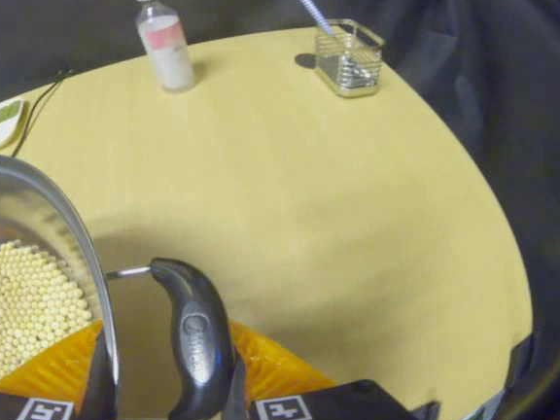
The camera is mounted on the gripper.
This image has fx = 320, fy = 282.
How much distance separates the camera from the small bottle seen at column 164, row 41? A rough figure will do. Roughly 36 centimetres from the viewpoint.
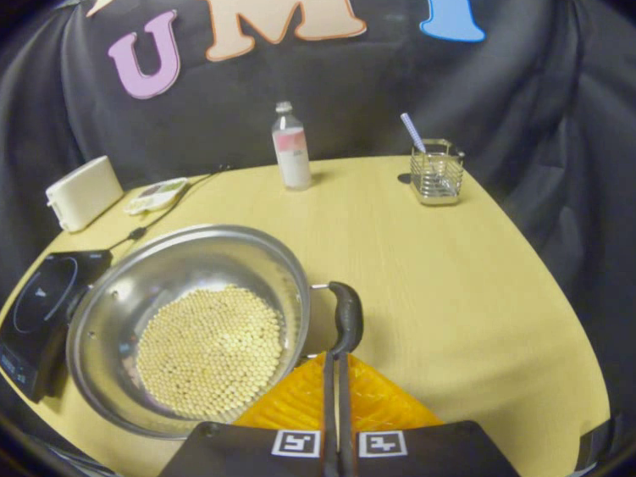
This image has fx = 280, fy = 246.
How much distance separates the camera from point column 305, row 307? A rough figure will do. Roughly 20 centimetres from the viewpoint.
